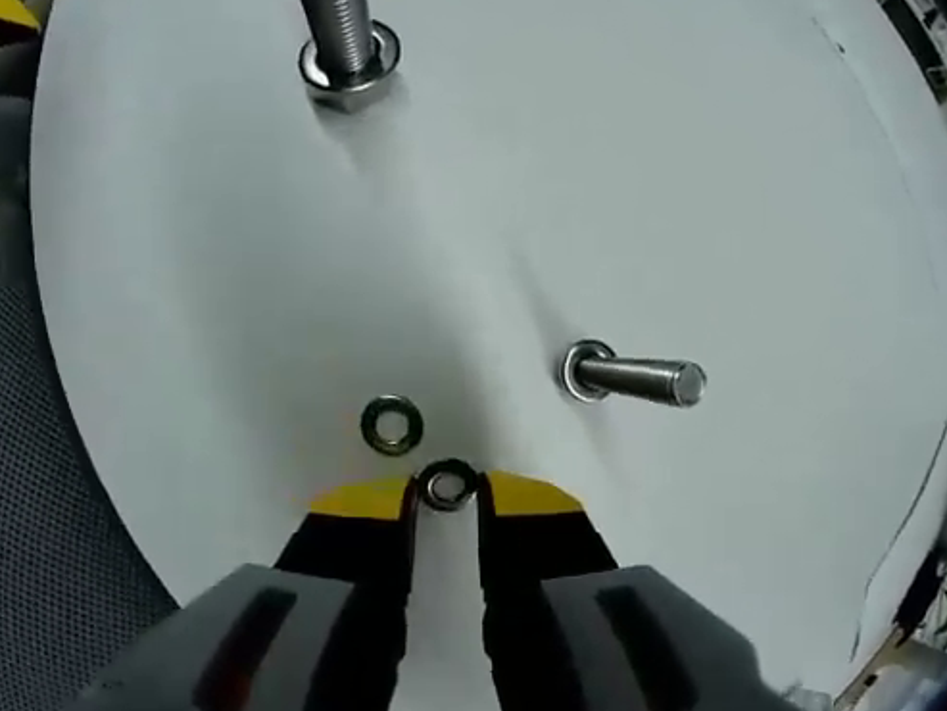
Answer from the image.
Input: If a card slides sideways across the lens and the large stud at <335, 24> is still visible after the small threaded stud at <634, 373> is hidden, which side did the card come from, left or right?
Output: right
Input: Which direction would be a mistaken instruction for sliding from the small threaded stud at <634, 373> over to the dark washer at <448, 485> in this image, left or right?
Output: right
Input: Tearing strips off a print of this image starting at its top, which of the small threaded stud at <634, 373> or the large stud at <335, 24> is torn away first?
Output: the large stud
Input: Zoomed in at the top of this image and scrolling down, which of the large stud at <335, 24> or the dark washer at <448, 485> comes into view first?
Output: the large stud
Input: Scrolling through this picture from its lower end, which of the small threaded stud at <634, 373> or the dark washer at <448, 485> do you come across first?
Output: the dark washer
